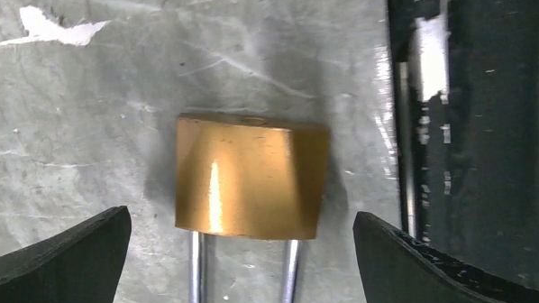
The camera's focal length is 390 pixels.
From the lens, the padlock near (251, 159) is about 14 cm away.
